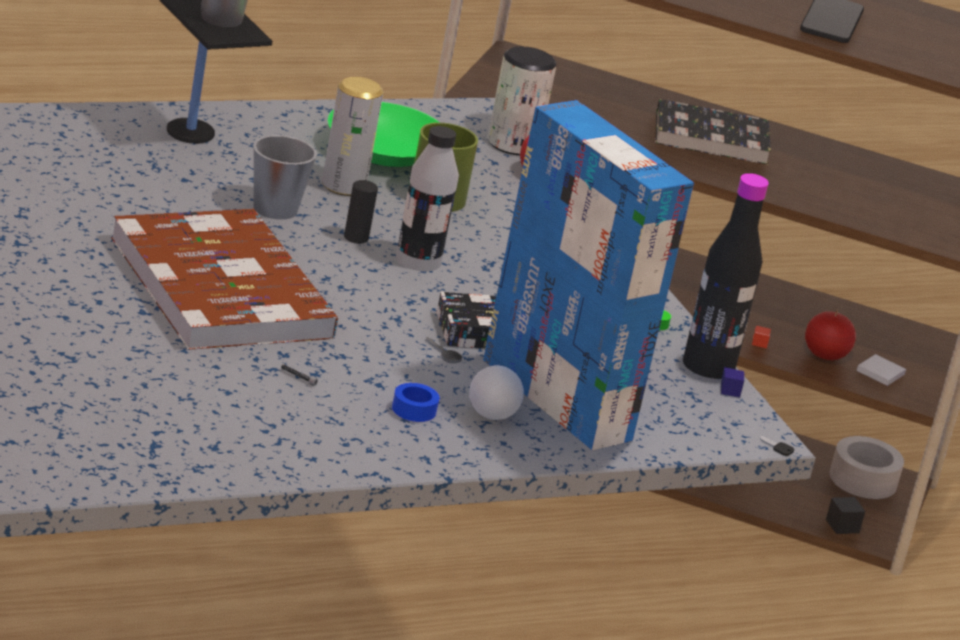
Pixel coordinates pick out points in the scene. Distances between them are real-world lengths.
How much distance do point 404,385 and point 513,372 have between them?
11.5 cm

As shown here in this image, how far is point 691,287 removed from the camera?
184.21 inches

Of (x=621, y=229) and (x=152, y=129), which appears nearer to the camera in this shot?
(x=621, y=229)

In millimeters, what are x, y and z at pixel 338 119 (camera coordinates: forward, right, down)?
(3500, -165, -233)

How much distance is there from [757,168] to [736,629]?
68.9 cm

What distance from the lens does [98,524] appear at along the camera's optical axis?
2879 millimetres

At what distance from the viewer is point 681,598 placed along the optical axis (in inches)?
173.30

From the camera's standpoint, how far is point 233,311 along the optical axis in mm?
3191

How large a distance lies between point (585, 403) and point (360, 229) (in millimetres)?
439

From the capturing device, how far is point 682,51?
20.434 feet

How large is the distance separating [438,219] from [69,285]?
0.428 m

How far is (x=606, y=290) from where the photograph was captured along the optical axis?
306.3 cm

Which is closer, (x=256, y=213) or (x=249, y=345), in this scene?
(x=249, y=345)

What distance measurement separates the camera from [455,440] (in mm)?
3094

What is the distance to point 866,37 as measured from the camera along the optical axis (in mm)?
4330

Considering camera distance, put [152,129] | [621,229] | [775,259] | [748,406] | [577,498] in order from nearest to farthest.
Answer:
1. [621,229]
2. [748,406]
3. [152,129]
4. [577,498]
5. [775,259]

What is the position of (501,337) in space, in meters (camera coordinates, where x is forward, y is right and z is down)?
(3.218, 0.023, 0.019)
